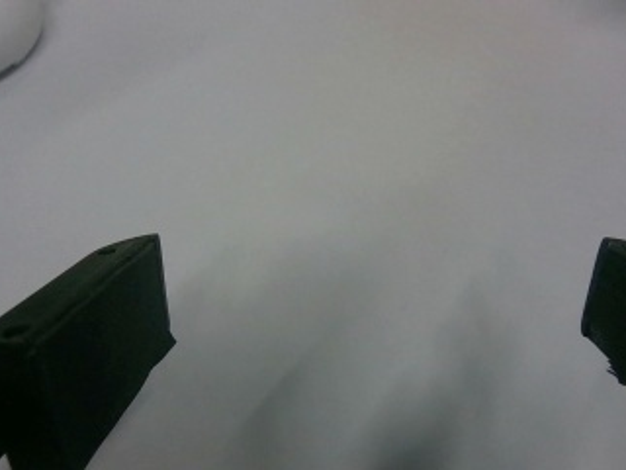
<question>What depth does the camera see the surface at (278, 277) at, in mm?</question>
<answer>Looks like 154 millimetres.</answer>
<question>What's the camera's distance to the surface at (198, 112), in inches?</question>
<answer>8.0 inches, roughly.</answer>
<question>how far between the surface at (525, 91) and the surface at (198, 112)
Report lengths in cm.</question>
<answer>About 17.0 centimetres apart.</answer>
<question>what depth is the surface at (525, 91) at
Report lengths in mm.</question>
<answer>Somewhere near 222 millimetres.</answer>
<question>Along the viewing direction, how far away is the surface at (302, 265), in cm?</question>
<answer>15.6 centimetres from the camera.</answer>
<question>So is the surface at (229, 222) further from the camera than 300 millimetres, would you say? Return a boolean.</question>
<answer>False</answer>
